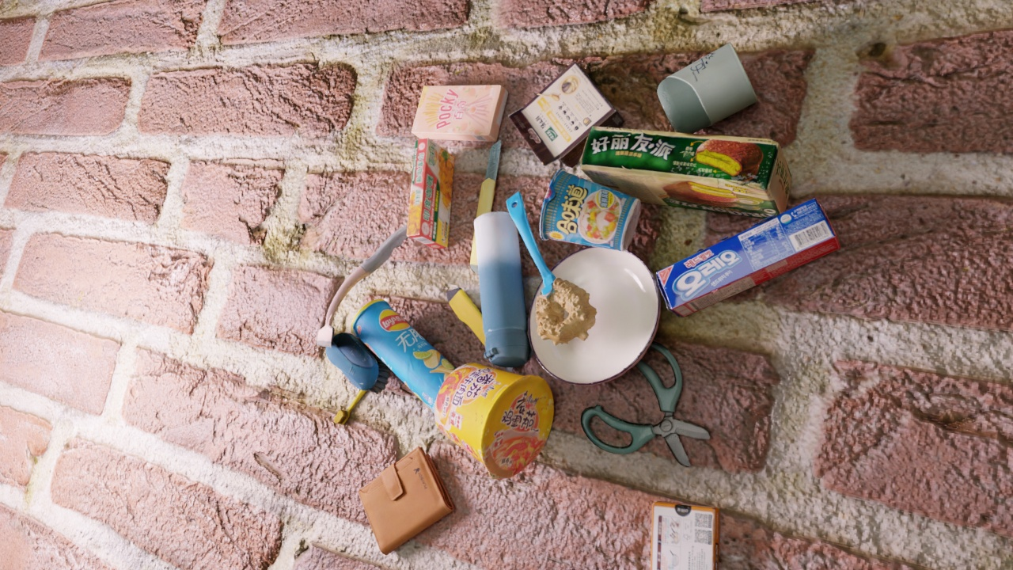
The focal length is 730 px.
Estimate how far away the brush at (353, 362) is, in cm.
111.8
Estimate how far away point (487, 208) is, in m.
1.096
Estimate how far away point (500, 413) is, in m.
0.911
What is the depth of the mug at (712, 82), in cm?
94.8
